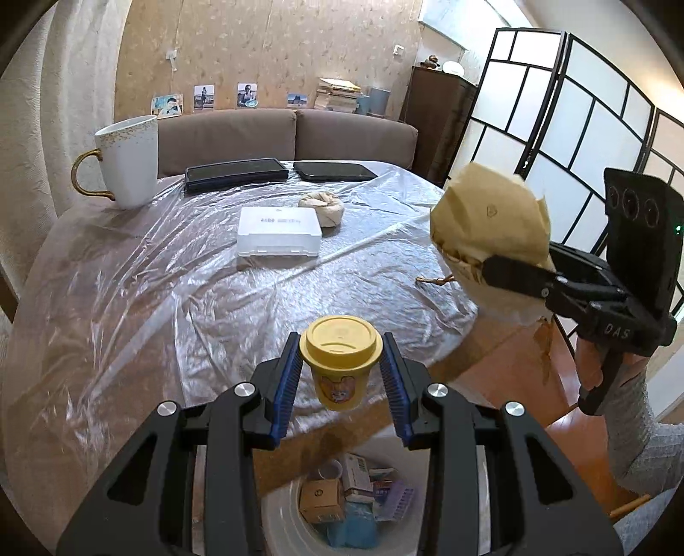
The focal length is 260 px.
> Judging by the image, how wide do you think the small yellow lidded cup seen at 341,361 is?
approximately 3.4 cm
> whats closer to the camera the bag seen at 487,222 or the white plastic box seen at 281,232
the bag
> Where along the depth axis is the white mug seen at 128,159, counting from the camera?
approximately 20.7 cm
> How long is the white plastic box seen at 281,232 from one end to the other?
approximately 7.4 cm
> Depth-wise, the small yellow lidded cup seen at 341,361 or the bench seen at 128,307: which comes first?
the small yellow lidded cup
